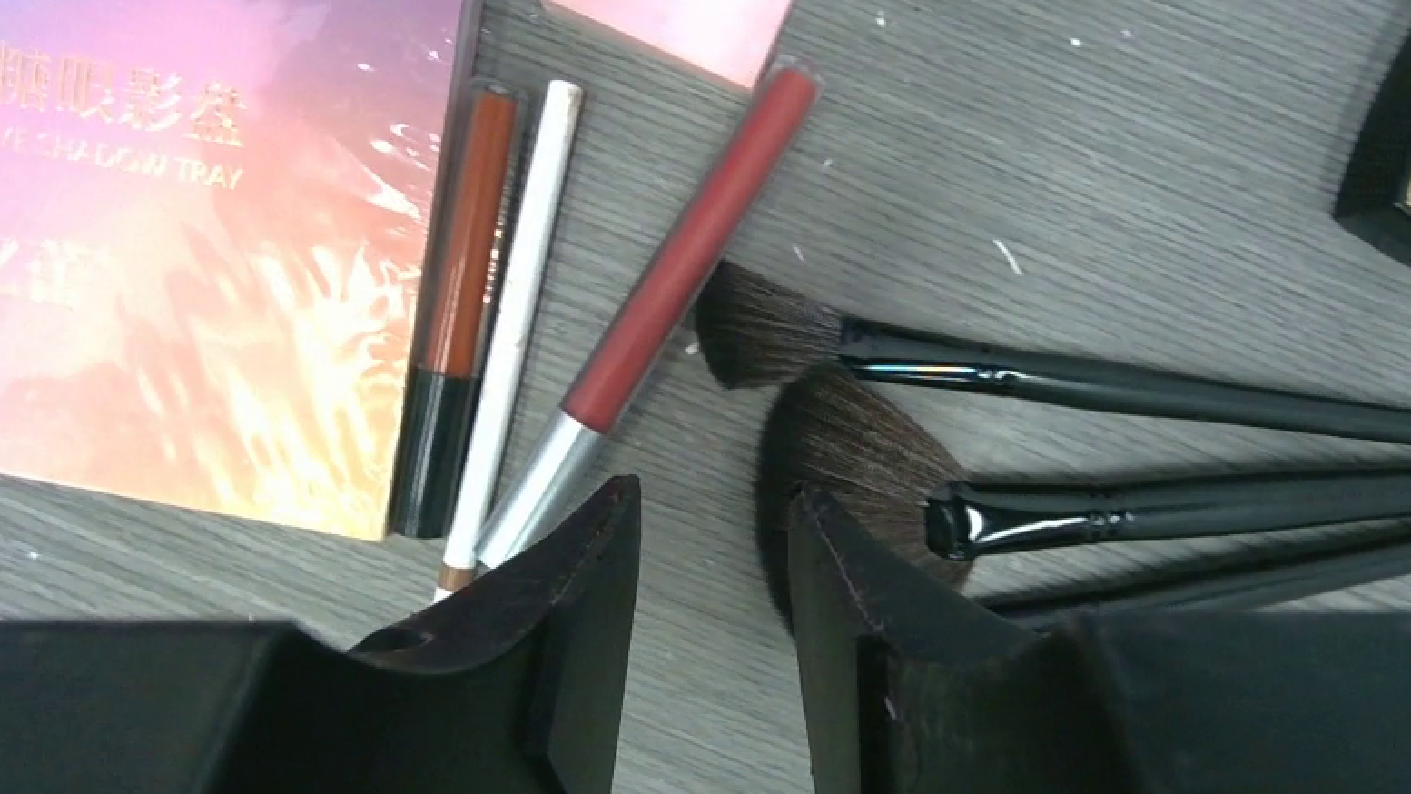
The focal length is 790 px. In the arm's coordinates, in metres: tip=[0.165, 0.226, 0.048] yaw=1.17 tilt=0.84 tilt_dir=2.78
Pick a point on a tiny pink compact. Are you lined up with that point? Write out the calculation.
Tiny pink compact: at (694, 6)
Going straight down, the gripper lands at: (719, 472)
Error right in the image ≈ -0.005 m
Error up in the image ≈ 0.103 m
Image right, in the arm's axes = (cos(yaw), sin(yaw)) = (cos(1.17), sin(1.17)) = (0.390, 0.921)
Image up, in the arm's axes = (-sin(yaw), cos(yaw)) = (-0.921, 0.390)
Move = error right × image right + error up × image up = -0.005 × (0.390, 0.921) + 0.103 × (-0.921, 0.390) = (-0.097, 0.036) m
Target = tip + move = (0.165, 0.226) + (-0.097, 0.036) = (0.068, 0.262) m
Distance to move = √((-0.097)² + 0.036²) = 0.103 m
Lined up (within 0.02 m)? 0.103 ≥ 0.02, so no
